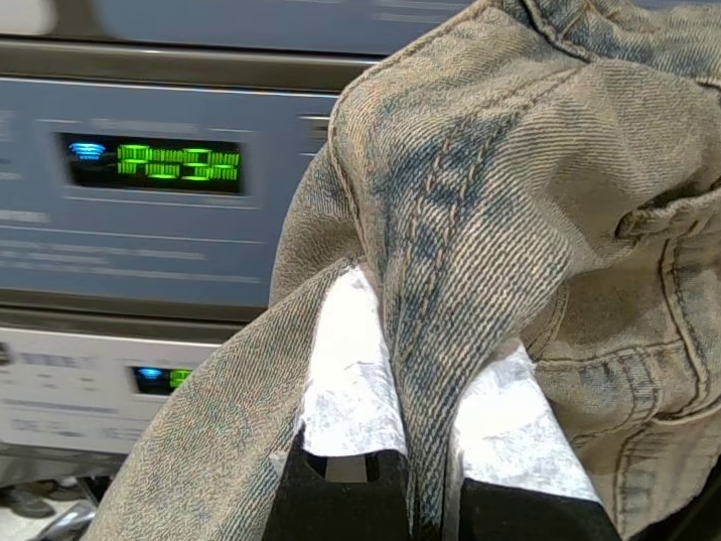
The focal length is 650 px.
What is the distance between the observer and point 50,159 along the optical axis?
0.25 metres

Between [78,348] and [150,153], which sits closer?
[150,153]

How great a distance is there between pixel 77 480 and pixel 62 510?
0.06 meters

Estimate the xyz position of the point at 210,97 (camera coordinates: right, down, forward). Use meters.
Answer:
(-0.052, -0.060, 0.229)

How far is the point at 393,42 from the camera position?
0.22 metres

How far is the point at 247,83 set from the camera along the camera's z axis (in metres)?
0.23

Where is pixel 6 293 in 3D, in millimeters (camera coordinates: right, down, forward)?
(-164, 11, 299)

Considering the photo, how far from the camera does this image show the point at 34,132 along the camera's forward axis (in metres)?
0.24

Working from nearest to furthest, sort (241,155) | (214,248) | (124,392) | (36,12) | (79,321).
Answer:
(36,12) → (241,155) → (214,248) → (79,321) → (124,392)

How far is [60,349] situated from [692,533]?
47.1cm

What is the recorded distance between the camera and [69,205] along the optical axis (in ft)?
0.86

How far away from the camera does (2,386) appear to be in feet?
1.15

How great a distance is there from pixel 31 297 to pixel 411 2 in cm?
21.5

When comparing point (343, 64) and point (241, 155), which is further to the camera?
point (241, 155)

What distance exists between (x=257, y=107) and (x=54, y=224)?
105mm

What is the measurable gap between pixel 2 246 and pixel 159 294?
6.8 centimetres

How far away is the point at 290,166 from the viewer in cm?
24.7

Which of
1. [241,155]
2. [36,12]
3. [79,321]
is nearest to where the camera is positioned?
[36,12]

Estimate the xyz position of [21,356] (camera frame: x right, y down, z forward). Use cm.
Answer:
(-17.4, 4.4, 33.0)

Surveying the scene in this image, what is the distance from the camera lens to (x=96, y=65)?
0.22 meters

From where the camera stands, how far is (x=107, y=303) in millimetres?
301

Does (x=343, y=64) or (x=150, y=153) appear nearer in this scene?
(x=343, y=64)

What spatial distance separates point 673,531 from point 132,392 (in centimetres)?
44.5
